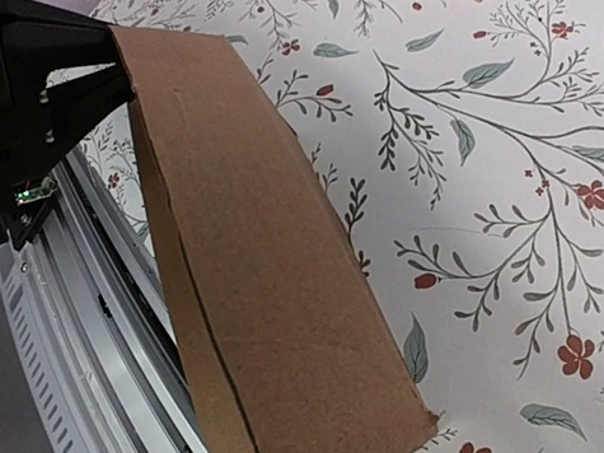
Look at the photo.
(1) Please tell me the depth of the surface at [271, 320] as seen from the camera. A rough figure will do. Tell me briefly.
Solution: About 106 mm.
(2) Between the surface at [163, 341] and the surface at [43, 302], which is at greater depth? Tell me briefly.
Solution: the surface at [43, 302]
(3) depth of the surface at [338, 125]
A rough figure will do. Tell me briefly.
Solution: 245 mm, roughly.
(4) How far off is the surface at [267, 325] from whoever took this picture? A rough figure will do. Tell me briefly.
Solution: Roughly 104 mm from the viewpoint.
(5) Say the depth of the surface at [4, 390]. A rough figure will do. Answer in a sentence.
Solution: That's 313 mm.
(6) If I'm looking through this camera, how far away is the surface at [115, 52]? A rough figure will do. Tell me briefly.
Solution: 155 mm.
